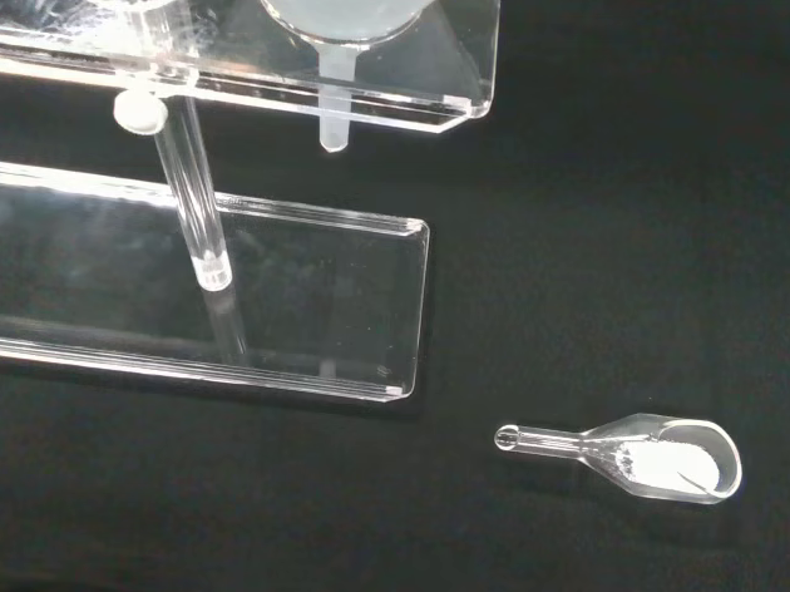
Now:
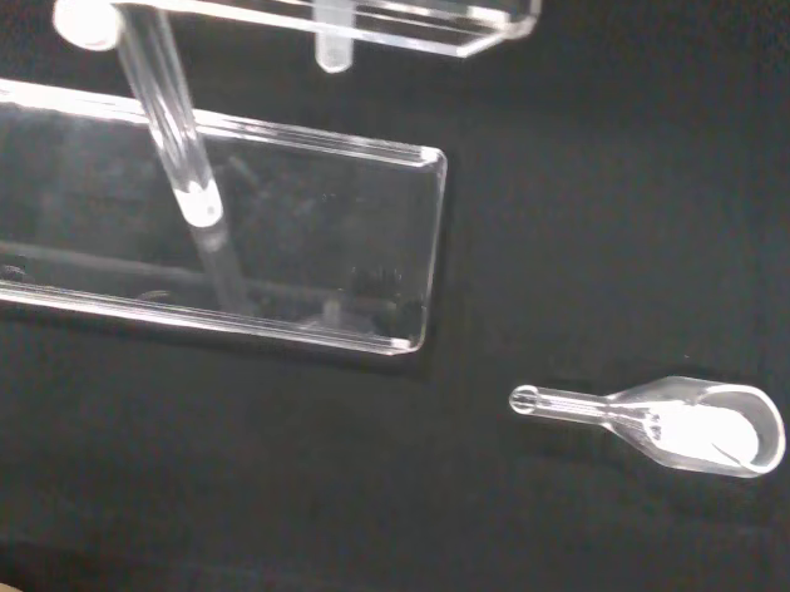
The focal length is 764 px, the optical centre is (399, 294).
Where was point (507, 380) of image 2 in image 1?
[492, 421]
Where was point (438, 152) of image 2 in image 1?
[422, 223]
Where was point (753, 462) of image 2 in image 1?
[715, 489]
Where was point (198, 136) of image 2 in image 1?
[215, 210]
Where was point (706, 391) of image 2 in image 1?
[668, 425]
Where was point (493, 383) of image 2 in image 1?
[479, 424]
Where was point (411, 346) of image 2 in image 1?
[404, 393]
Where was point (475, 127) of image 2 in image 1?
[454, 200]
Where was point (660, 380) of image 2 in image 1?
[627, 417]
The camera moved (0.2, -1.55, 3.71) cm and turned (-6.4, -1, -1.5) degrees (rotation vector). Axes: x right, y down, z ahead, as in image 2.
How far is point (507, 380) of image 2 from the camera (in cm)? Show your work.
Same point in image 1: (492, 421)
Lens distortion: small
Without the rotation = (492, 421) rotated by (6.4, 1, 1.5) degrees = (502, 337)
Shift in y = 337 - 380 = -43 px
Pixels from centre = 337 - 294 = 43 px
Depth = (focal length · move down - pixels from centre · move ahead) / shift = (764 · (-1.55) - 43 · 3.71) / (-43) = (-1184.2 - 159.53) / (-43) = -1343.73 / (-43) = 31.2 cm
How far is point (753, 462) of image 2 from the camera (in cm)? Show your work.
Same point in image 1: (715, 489)
Lens distortion: small
Without the rotation = (715, 489) rotated by (6.4, 1, 1.5) degrees = (719, 410)
Shift in y = 410 - 462 = -52 px
Pixels from centre = 410 - 294 = 116 px
Depth = (focal length · move down - pixels from centre · move ahead) / shift = (764 · (-1.55) - 116 · 3.71) / (-52) = (-1184.2 - 430.36) / (-52) = -1614.56 / (-52) = 31.0 cm
